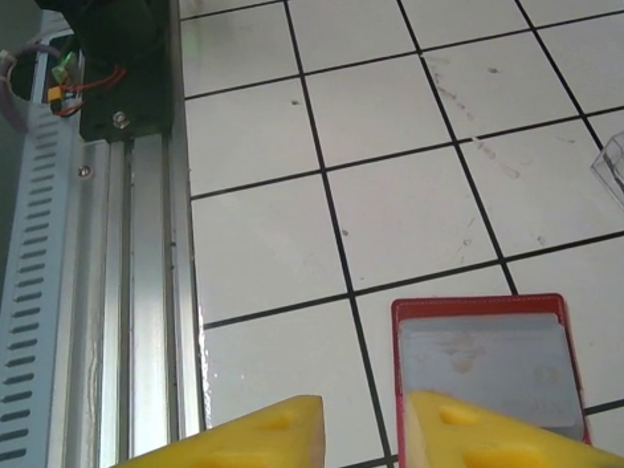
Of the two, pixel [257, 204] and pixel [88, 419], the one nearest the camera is pixel [88, 419].
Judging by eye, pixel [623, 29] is four hundred thirteen millimetres from the camera.
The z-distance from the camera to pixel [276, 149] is three hundred ninety-eight millimetres.
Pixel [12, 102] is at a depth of four hundred fifty-seven millimetres.
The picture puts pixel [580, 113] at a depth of three hundred seventy-eight millimetres.
